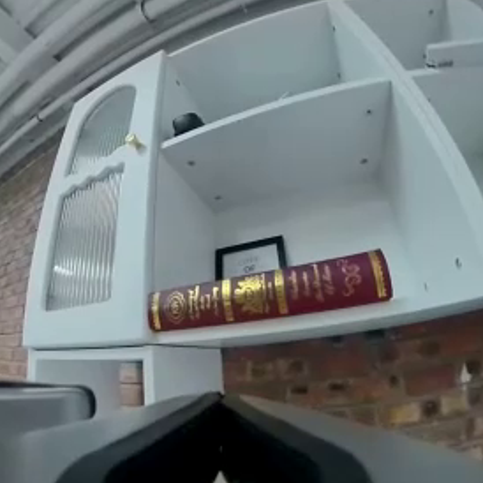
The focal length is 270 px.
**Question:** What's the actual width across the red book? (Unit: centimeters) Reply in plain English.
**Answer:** About 4.7 cm, judging by the image.

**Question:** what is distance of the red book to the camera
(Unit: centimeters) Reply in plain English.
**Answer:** Close to 24.1 cm.

